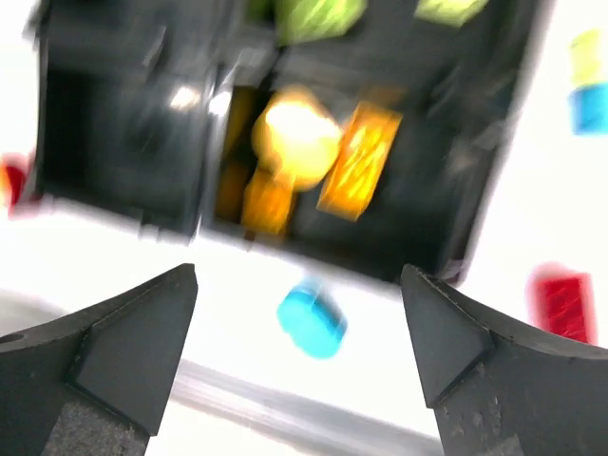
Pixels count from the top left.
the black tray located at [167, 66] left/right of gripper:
left
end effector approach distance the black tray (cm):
13
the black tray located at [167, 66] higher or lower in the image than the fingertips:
higher
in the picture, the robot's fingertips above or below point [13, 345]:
above
